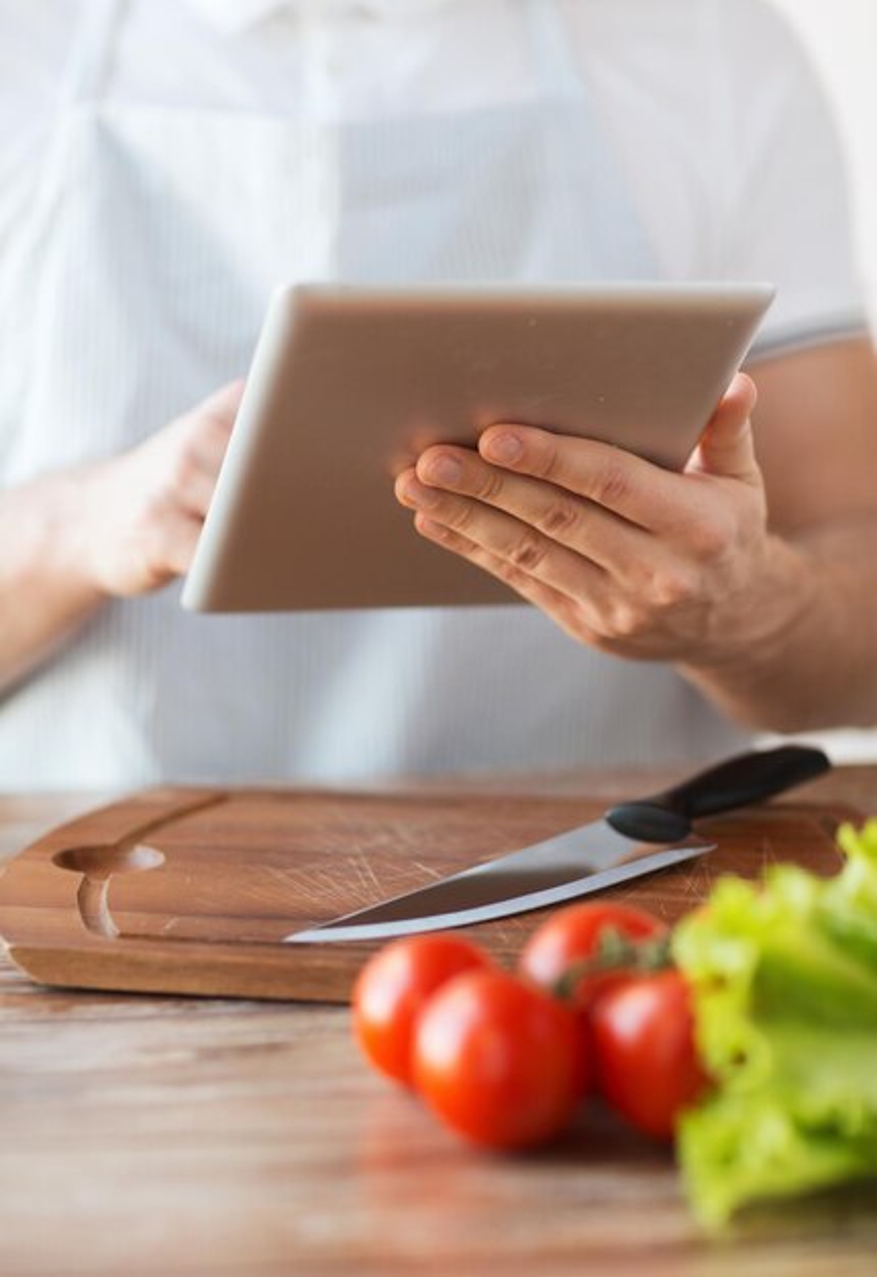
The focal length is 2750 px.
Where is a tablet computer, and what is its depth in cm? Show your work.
Position in the image: (429, 394)
Opposite edges: (204, 525), (763, 284)
Size in the image = sqrt((763 - 204)^2 + (525 - 284)^2) = 609 px
Actual size: about 26.2 cm
Distance = focal length * actual size / size in the image = 2750 * 26.2 / 609 = 118.3 cm
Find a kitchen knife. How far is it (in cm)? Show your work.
Position in the image: (584, 851)
Opposite edges: (286, 941), (824, 761)
Size in the image = sqrt((824 - 286)^2 + (941 - 761)^2) = 567 px
Actual size: about 25.7 cm
Distance = focal length * actual size / size in the image = 2750 * 25.7 / 567 = 124.6 cm
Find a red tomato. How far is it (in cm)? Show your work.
Position in the image: (498, 1059)
Opposite edges: (445, 986), (553, 1135)
Size in the image = sqrt((553 - 445)^2 + (1135 - 986)^2) = 184 px
Actual size: about 6.3 cm
Distance = focal length * actual size / size in the image = 2750 * 6.3 / 184 = 94.2 cm
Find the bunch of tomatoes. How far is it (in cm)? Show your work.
Position in the image: (537, 1027)
Opposite edges: (353, 1023), (692, 1027)
Size in the image = sqrt((692 - 353)^2 + (1027 - 1023)^2) = 339 px
Actual size: about 11.6 cm
Distance = focal length * actual size / size in the image = 2750 * 11.6 / 339 = 94.1 cm
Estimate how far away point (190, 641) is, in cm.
163.3
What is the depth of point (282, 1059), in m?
1.051
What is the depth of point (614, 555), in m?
1.280
